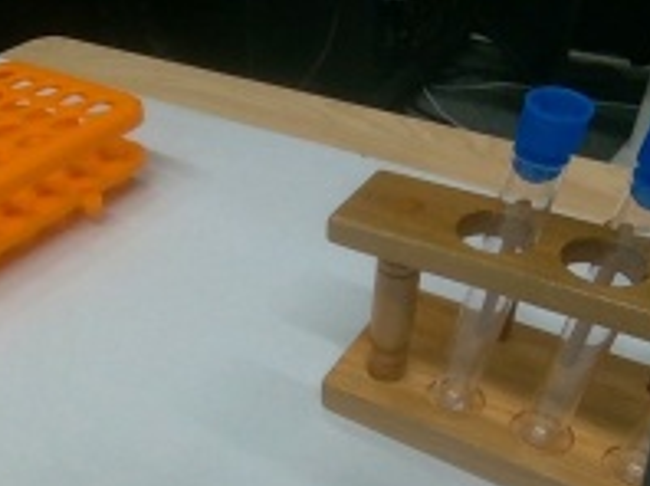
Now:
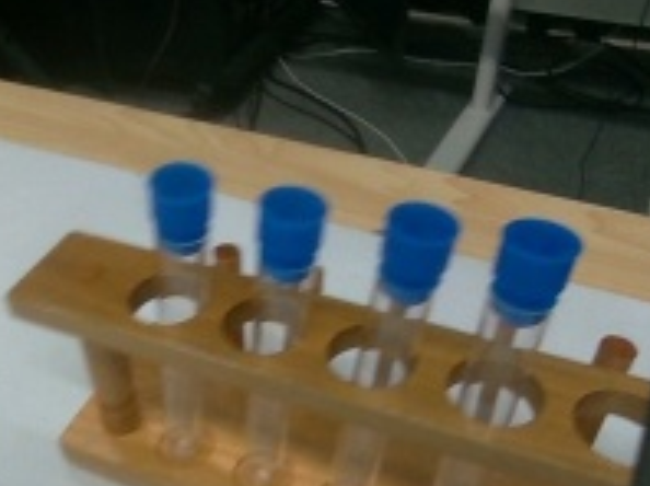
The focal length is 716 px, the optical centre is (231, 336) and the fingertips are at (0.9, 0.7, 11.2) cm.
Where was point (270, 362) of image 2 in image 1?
[624, 294]
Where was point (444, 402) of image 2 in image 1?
out of view
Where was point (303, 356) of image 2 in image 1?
out of view
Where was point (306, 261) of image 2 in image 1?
out of view
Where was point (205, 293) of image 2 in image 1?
[538, 229]
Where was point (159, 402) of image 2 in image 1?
[439, 349]
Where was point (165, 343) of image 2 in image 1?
[504, 268]
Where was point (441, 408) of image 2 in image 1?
out of view
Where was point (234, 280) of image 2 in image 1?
[563, 221]
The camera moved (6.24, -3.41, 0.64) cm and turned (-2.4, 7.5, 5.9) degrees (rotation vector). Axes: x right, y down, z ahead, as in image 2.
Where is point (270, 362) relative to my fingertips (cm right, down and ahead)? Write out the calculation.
In image 1: (624, 294)
Lens distortion: small
With the camera's turn undone = (624, 294) rotated by (2.4, -7.5, -5.9) degrees = (504, 234)
Disparity in x = 504 − 270 = 234 px
Pixels from centre = 504 − 231 = 273 px
Depth = (focal length × move right − pixels from centre × move ahead) ÷ disparity = (716 × 6.24 − 273 × 0.64) ÷ 234 = (4467.84 − 174.72) ÷ 234 = 4293.12 ÷ 234 = 18.3 cm
Right of the camera = (x − centre x) × depth ÷ focal length = (270 − 231) × 18.3 ÷ 716 = 1.0 cm
Down from the camera = (y − centre y) × depth ÷ focal length = (362 − 336) × 18.3 ÷ 716 = 0.7 cm
Offset = (right, down, depth) − fingertips = (1.0, 0.7, 18.3) − (0.9, 0.7, 11.2) = (0.1, 0.0, 7.1) cm
Would closing now pinch that exact spot? no
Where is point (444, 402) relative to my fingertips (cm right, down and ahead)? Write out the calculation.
In image 1: out of view, so can't triangulate
Estimated depth ≈ 17.1 cm
Right of the camera = (x − centre x) × depth ÷ focal length = (444 − 231) × 17.1 ÷ 716 = 5.1 cm
Down from the camera = (y − centre y) × depth ÷ focal length = (402 − 336) × 17.1 ÷ 716 = 1.6 cm
Offset = (right, down, depth) − fingertips = (5.1, 1.6, 17.1) − (0.9, 0.7, 11.2) = (4.2, 0.9, 5.9) cm
Would closing now pinch that exact spot? no
